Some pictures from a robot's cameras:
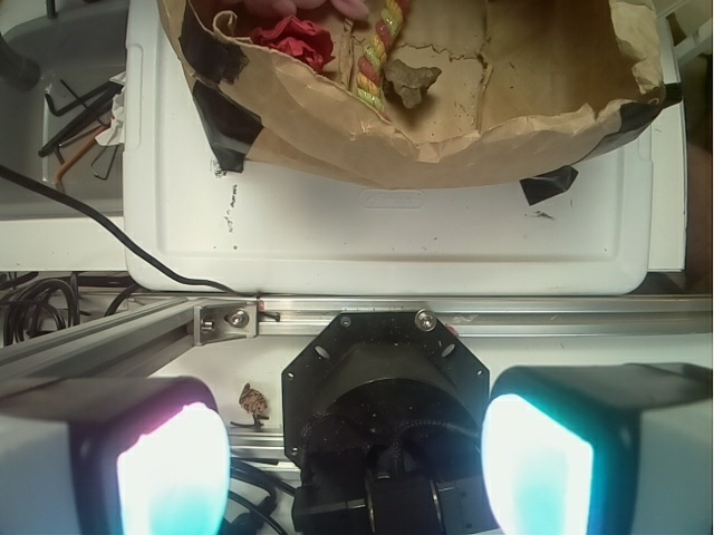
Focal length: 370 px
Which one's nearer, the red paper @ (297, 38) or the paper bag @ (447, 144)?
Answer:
paper bag
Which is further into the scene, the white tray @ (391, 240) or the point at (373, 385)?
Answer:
white tray @ (391, 240)
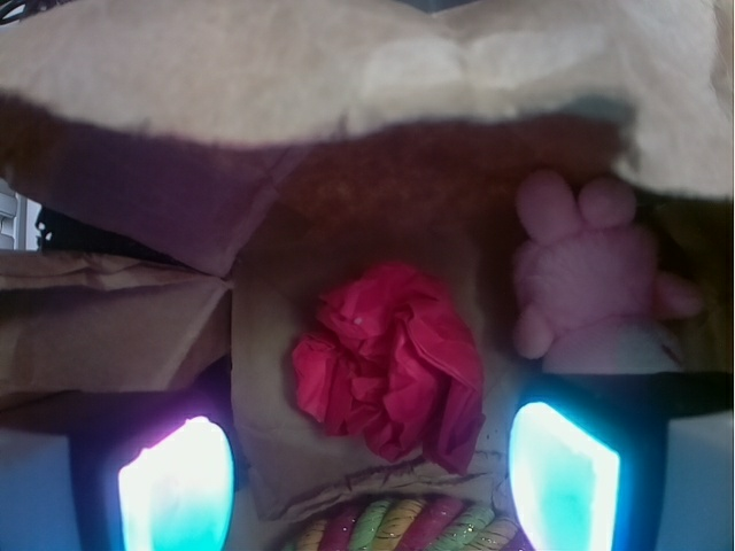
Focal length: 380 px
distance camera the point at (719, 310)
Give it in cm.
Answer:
11.8
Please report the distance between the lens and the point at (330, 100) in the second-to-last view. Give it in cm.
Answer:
15.6
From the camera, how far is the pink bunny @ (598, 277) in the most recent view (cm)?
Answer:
11.6
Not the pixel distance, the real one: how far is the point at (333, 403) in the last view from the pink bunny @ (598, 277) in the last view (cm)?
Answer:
9.2
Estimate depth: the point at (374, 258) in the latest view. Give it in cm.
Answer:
15.4
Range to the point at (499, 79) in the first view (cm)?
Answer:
29.4
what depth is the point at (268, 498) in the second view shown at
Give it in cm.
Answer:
12.2
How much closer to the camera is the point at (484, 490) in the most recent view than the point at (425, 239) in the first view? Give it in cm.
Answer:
16.5
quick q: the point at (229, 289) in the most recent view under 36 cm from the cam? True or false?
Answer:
true
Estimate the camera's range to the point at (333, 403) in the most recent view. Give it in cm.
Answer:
11.9
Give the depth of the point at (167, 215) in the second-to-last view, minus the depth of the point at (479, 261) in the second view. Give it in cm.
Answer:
15.4
